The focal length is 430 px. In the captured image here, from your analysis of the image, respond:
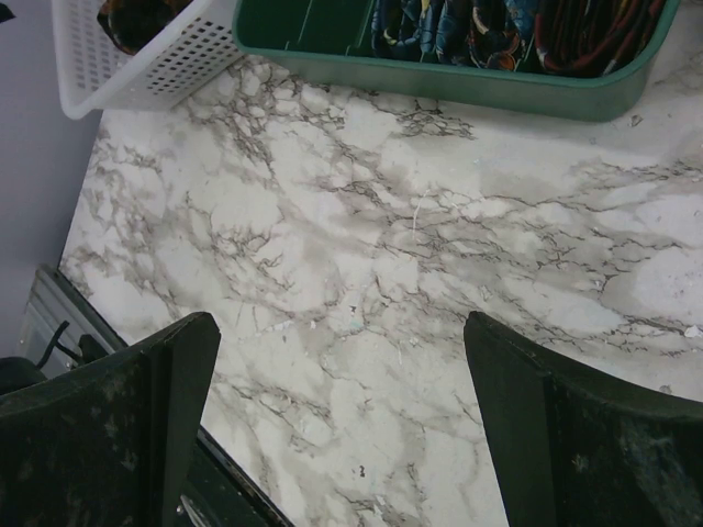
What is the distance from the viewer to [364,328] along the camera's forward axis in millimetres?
367

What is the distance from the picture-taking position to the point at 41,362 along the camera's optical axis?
66.2cm

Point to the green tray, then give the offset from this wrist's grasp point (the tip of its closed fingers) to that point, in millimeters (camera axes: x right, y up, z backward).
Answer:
(439, 89), offset (66, 145, -155)

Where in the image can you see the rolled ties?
(494, 23)

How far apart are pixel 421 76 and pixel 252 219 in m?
0.237

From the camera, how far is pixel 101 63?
49.7cm

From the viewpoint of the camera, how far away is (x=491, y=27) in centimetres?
25.6

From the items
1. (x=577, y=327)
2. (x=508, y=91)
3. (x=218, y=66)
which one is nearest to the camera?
(x=508, y=91)

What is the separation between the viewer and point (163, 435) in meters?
0.107

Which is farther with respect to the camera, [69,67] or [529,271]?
[69,67]

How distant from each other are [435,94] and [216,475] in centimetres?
43.3

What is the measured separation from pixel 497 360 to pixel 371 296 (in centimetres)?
25.2

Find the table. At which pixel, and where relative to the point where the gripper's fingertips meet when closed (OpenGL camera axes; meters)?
[439, 242], offset (0.072, 0.039, -0.185)

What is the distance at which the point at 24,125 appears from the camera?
606 millimetres

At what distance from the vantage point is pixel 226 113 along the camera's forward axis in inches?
18.75

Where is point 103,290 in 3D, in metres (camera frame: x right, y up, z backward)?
(-0.352, -0.033, -0.598)

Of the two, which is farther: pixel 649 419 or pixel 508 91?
pixel 508 91

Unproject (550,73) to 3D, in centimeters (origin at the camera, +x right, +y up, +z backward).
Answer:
(10.5, 10.3, -22.7)

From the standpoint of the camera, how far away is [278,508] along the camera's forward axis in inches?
16.14

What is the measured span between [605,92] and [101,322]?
63.8cm
